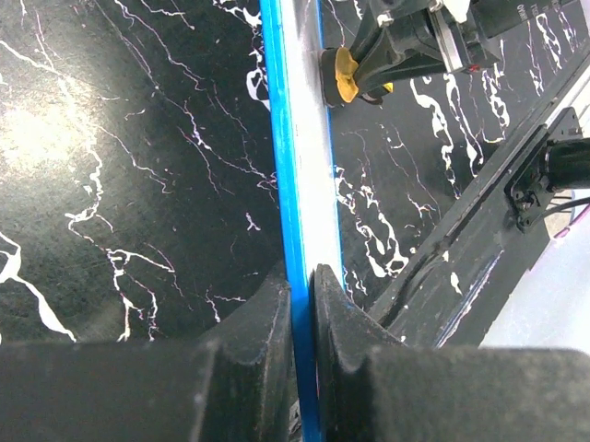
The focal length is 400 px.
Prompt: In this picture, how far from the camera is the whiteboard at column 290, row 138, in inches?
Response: Approximately 4.5 in

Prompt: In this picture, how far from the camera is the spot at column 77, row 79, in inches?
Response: Approximately 8.9 in

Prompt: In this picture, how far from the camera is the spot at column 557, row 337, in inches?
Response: Approximately 21.0 in

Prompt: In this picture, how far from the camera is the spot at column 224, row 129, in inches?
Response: Approximately 10.8 in

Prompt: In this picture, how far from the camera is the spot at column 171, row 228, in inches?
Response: Approximately 10.1 in

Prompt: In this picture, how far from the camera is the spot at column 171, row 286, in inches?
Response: Approximately 10.1 in

